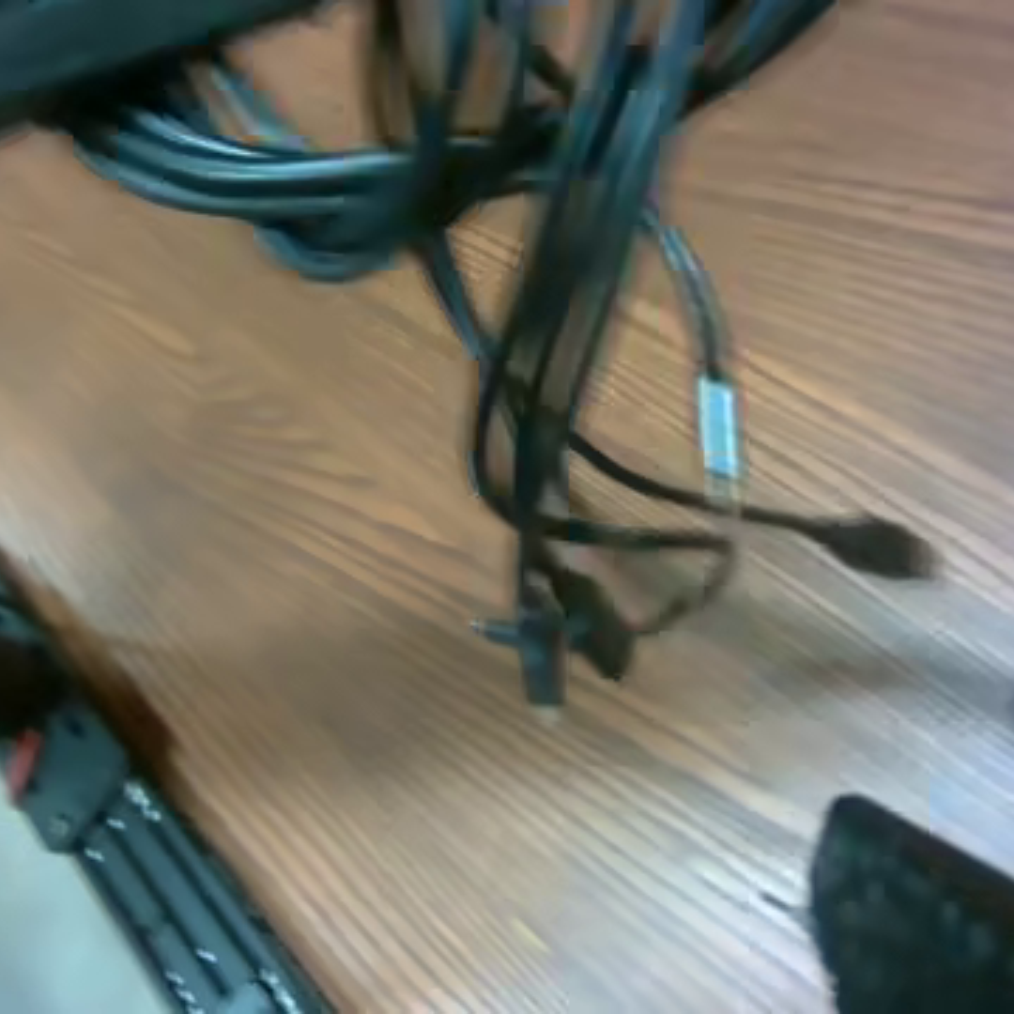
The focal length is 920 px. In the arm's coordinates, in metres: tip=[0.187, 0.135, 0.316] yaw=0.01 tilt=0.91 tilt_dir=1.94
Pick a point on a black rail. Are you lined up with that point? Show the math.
Black rail: at (167, 849)
Spot straight below the gripper: (720, 882)
Gap right in the picture ≈ -0.267 m
Gap up in the picture ≈ 0.016 m
Picture right, in the arm's axes = (cos(yaw), sin(yaw)) = (cos(0.01), sin(0.01)) = (1.000, 0.010)
Picture up, in the arm's axes = (-sin(yaw), cos(yaw)) = (-0.010, 1.000)
Move = gap right × picture right + gap up × picture up = -0.267 × (1.000, 0.010) + 0.016 × (-0.010, 1.000) = (-0.267, 0.013) m
New position = tip + move = (0.187, 0.135) + (-0.267, 0.013) = (-0.080, 0.148) m
Length of the move = √((-0.267)² + 0.013²) = 0.267 m
Lined up (within 0.02 m)? 0.267 ≥ 0.02, so no
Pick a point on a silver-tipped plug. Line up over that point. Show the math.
Silver-tipped plug: at (719, 435)
Spot straight below the gripper: (720, 882)
Gap right in the picture ≈ 0.025 m
Gap up in the picture ≈ 0.201 m
Picture right, in the arm's axes = (cos(yaw), sin(yaw)) = (cos(0.01), sin(0.01)) = (1.000, 0.010)
Picture up, in the arm's axes = (-sin(yaw), cos(yaw)) = (-0.010, 1.000)
Move = gap right × picture right + gap up × picture up = 0.025 × (1.000, 0.010) + 0.201 × (-0.010, 1.000) = (0.023, 0.201) m
New position = tip + move = (0.187, 0.135) + (0.023, 0.201) = (0.210, 0.336) m
Length of the move = √(0.023² + 0.201²) = 0.202 m
Lined up to begin with (within 0.02 m)? 0.202 ≥ 0.02, so no
